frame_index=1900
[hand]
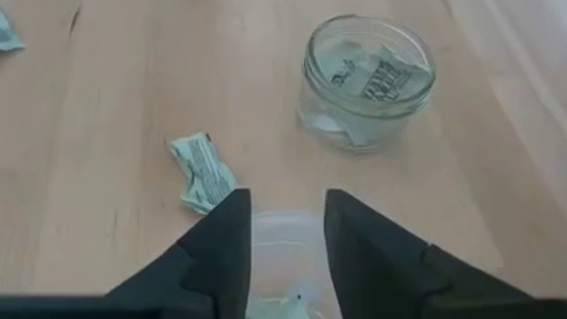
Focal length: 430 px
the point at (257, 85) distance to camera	283 millimeters
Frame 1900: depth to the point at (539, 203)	261 millimeters
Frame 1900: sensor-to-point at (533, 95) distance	312 millimeters
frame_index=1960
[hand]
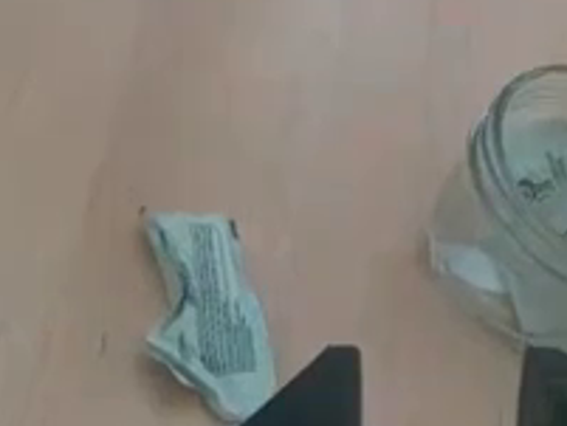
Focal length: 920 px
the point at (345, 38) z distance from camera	316 millimeters
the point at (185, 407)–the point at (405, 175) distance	107 millimeters
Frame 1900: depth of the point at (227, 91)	276 millimeters
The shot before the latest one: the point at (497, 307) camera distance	47 millimeters
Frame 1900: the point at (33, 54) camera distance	270 millimeters
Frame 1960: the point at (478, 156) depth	245 millimeters
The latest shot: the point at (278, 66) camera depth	299 millimeters
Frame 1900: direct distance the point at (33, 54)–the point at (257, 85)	150 millimeters
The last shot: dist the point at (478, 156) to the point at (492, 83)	87 millimeters
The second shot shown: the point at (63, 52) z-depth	278 millimeters
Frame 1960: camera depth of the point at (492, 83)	323 millimeters
